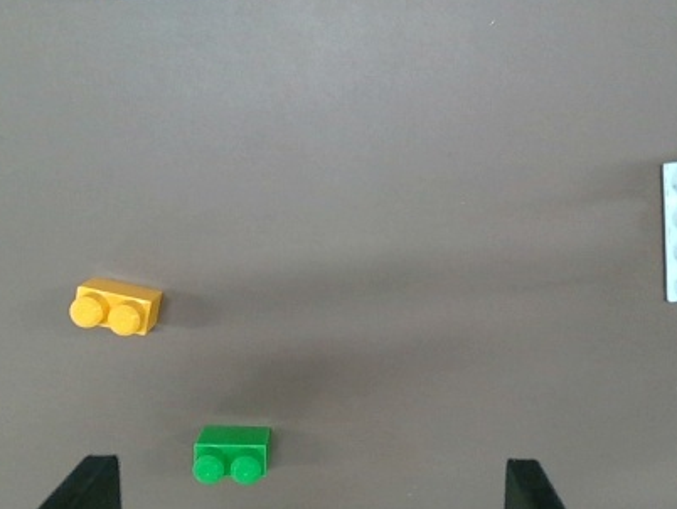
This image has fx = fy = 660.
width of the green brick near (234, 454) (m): 0.06
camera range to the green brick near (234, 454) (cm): 57
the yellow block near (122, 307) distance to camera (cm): 54
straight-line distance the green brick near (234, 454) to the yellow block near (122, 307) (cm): 16
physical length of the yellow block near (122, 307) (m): 0.07
